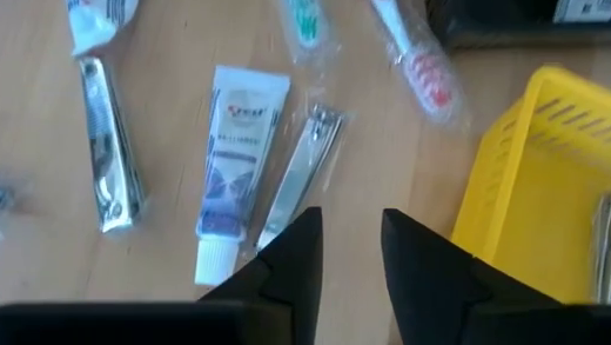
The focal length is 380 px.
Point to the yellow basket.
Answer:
[557, 173]

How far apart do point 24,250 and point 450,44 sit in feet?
0.72

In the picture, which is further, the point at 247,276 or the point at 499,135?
the point at 499,135

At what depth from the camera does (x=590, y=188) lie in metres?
0.20

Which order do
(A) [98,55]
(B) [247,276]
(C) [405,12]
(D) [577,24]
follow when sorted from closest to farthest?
(B) [247,276] → (D) [577,24] → (A) [98,55] → (C) [405,12]

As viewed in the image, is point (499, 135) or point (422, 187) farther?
point (422, 187)

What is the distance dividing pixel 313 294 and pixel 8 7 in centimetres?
20.2

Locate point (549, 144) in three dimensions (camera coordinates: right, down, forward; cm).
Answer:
(12.1, -1.4, 18.2)

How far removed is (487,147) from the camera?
0.18 meters

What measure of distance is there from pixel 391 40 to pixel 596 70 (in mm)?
121

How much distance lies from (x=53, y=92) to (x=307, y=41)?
12.2 centimetres

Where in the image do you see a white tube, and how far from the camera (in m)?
(235,157), 0.169 m

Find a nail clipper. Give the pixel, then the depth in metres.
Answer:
(299, 173), 0.180 metres

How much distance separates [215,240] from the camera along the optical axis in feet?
0.53

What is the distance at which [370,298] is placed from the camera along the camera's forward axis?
0.18 meters

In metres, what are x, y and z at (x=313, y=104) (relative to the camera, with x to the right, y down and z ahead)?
(0.004, -0.034, 0.190)

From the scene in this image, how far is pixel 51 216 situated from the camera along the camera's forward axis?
6.85 inches

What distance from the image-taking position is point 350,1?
0.649ft

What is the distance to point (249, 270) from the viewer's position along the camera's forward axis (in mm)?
70

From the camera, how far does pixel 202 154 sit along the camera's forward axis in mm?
183
